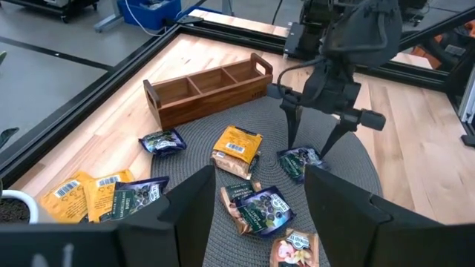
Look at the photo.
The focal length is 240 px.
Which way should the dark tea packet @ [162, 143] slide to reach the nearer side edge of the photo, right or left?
left
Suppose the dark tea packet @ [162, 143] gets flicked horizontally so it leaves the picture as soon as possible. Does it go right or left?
left
